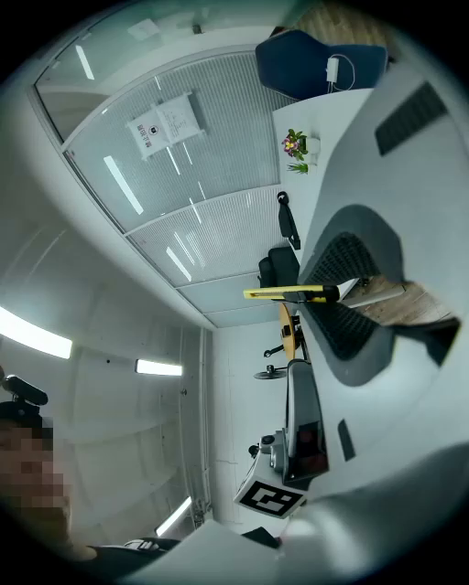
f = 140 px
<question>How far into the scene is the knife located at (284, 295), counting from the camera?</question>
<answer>11.9 cm</answer>
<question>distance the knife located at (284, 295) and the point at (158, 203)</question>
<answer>138.4 cm</answer>
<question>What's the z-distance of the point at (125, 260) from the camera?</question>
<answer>149.7 cm</answer>
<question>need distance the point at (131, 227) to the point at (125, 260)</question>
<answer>54.4 cm</answer>
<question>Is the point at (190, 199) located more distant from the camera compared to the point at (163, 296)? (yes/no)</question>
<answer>no</answer>
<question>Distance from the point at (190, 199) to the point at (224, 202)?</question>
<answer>29.4 cm</answer>
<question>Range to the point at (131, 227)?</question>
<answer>115.2 cm</answer>
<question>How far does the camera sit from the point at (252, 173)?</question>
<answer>87.4 cm</answer>
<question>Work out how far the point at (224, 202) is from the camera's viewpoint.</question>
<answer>106.9 cm</answer>
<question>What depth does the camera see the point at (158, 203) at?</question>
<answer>101.4 cm</answer>
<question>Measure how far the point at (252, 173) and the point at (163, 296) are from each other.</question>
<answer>221.1 cm</answer>
